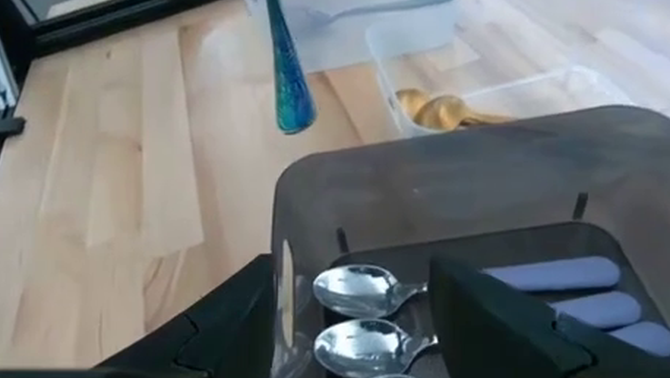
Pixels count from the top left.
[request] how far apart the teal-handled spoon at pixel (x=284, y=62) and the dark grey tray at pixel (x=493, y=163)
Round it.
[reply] 13 cm.
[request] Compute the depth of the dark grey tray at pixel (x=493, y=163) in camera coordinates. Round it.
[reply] 26 cm.
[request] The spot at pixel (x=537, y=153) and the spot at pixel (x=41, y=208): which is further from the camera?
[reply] The spot at pixel (x=41, y=208).
